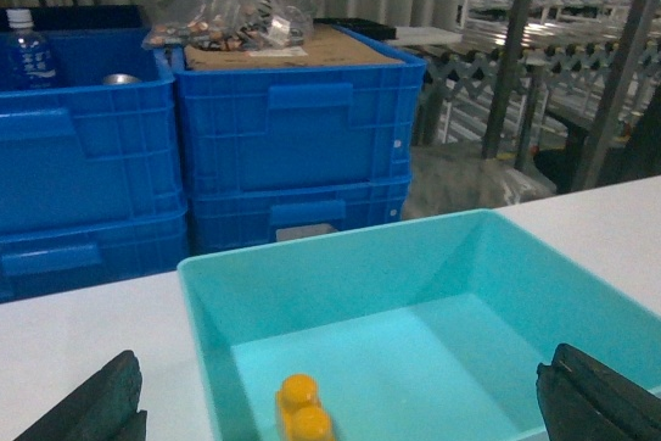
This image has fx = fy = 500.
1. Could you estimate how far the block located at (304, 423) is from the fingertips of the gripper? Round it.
Approx. 23 cm.
